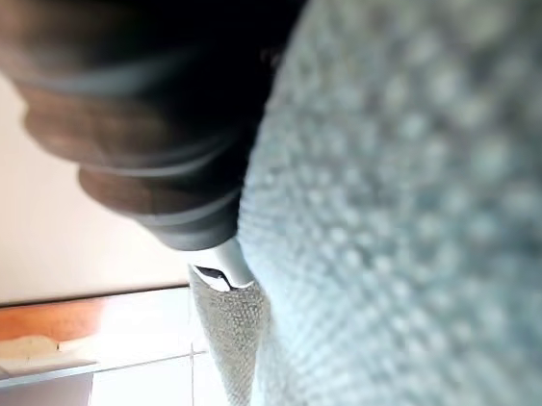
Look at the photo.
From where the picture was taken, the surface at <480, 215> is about 4.2 cm away.
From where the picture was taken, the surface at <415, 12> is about 4.7 cm away.
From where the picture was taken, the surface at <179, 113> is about 5.7 cm away.
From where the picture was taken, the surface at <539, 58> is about 5.6 cm away.
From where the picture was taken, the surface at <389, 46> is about 4.1 cm away.
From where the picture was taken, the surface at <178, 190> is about 6.9 cm away.
